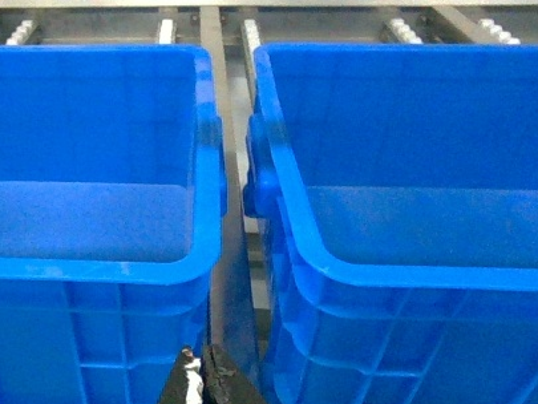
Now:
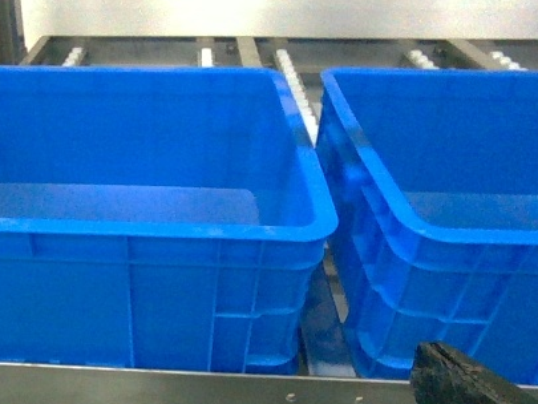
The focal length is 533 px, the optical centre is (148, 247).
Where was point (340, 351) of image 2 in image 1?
hidden
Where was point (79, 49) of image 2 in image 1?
[28, 22]
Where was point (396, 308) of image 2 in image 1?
[308, 356]
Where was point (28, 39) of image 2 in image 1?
out of view
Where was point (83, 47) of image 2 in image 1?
[33, 19]
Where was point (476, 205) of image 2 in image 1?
[443, 202]
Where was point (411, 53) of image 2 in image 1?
[392, 22]
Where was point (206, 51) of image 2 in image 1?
[167, 22]
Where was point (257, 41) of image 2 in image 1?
[222, 11]
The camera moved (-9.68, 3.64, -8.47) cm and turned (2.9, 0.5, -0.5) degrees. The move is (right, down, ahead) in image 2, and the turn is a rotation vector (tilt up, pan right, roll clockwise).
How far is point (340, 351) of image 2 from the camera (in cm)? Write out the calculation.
In image 1: hidden, so can't triangulate
Depth ≈ 46.3 cm
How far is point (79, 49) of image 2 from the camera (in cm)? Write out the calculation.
In image 1: (28, 22)
Lens distortion: small
Without the rotation = (28, 22) rotated by (-2.9, -0.5, 0.5) degrees = (27, 52)
Disparity in x = 27 − 79 = -52 px
Pixels from centre = 27 − 148 = -121 px
Depth = (focal length × move right − pixels from centre × move ahead) / disparity = (533 × (-9.68) − (-121) × (-8.47)) / (-52) = (-5159.44 − 1024.87) / (-52) = -6184.31 / (-52) = 118.9 cm
